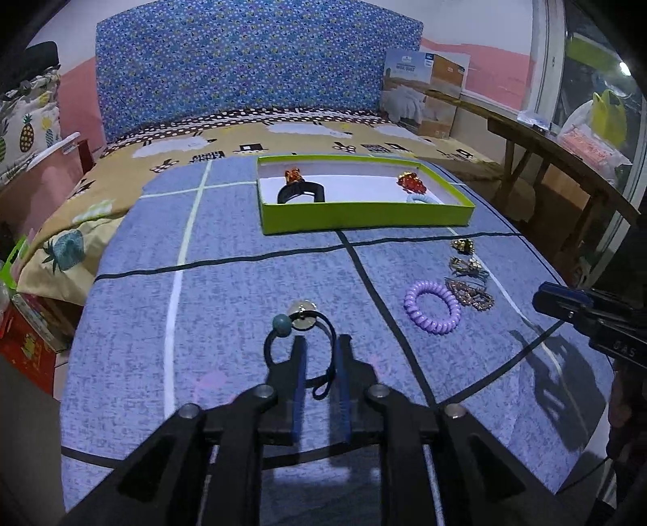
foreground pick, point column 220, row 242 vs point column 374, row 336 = Point column 374, row 336.
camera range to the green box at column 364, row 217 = 10.0 inches.
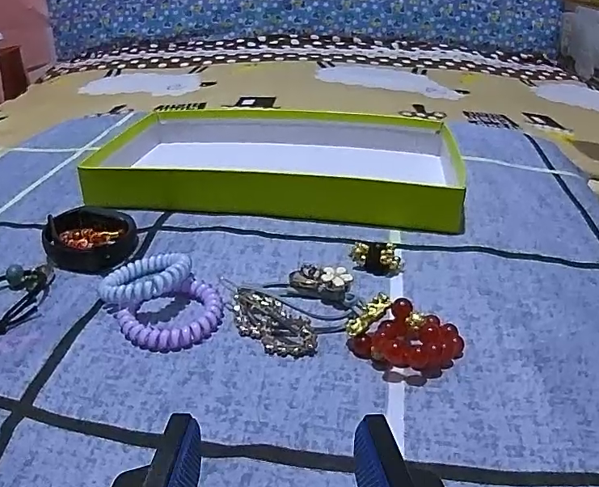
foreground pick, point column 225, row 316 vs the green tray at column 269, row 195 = Point column 225, row 316.
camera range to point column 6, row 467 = 6.1 inches.
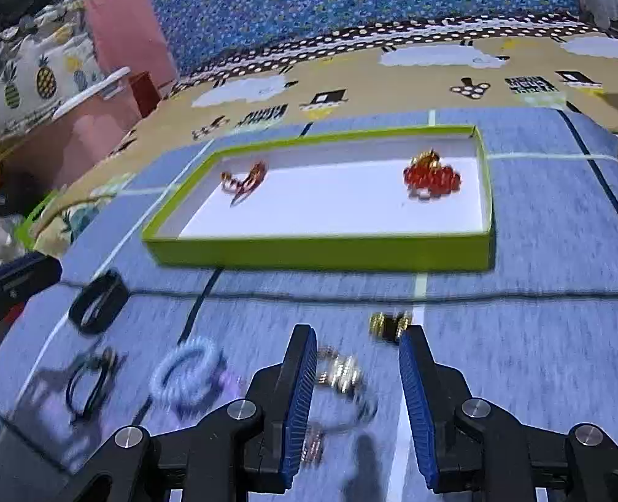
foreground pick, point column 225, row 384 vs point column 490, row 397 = Point column 490, row 397.
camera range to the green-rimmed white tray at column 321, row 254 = 9.8 inches.
